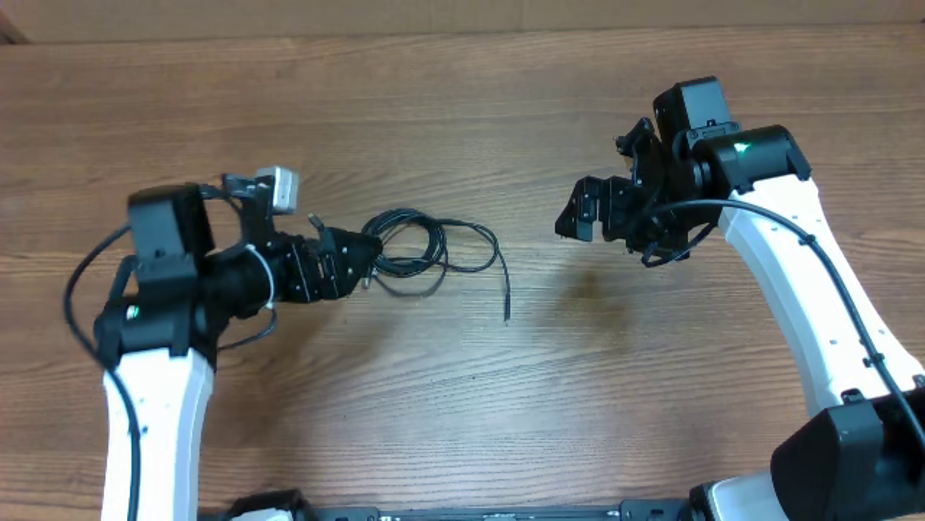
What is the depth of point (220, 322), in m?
0.532
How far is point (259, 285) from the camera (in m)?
0.602
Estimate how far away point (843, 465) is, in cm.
41.1
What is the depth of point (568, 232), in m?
0.727
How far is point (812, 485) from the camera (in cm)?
44.6
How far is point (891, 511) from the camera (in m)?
0.448
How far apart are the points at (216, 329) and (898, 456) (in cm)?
50.4
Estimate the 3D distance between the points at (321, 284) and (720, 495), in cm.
44.6
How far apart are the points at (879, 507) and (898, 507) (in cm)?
1.4
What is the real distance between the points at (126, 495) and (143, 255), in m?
0.193
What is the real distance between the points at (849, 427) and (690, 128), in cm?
29.4
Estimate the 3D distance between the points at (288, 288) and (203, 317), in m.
0.134
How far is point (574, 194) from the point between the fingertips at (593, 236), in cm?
9.1
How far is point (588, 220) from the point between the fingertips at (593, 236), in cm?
9.9
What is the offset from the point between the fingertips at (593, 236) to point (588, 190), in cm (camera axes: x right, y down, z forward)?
-2.2, -4.6, -8.8
